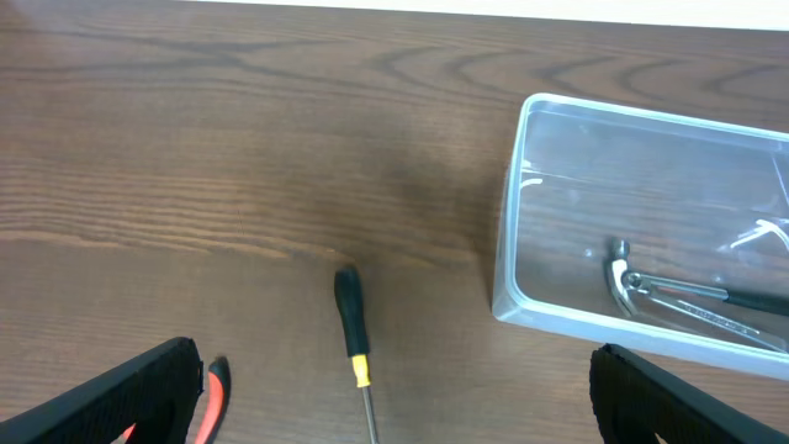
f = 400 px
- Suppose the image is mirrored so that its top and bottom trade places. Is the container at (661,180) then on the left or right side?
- Right.
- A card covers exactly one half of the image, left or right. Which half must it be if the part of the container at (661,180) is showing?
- Left.
